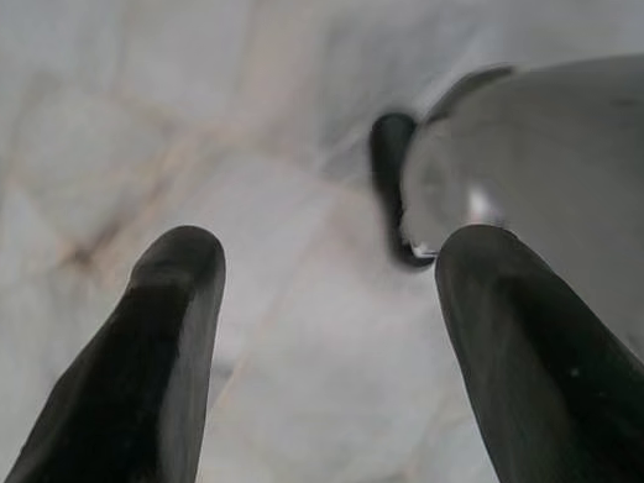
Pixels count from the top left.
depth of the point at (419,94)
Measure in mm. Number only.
566
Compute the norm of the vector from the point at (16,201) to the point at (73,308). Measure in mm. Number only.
155
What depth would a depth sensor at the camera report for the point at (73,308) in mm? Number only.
641
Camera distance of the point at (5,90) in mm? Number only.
571
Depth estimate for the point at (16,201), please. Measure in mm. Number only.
606
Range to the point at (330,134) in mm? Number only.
577
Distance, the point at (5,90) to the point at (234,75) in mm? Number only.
280
